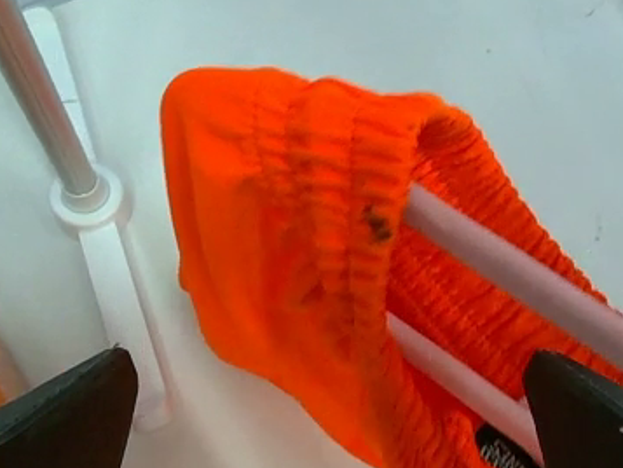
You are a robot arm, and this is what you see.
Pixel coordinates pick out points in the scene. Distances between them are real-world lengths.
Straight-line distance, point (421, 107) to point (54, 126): 33.7 cm.
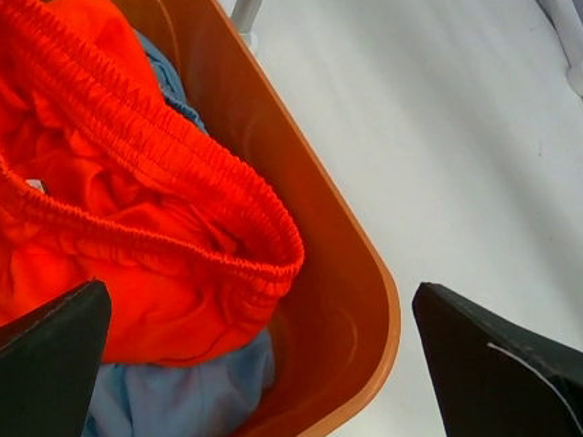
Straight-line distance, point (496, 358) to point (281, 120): 28.7 cm.
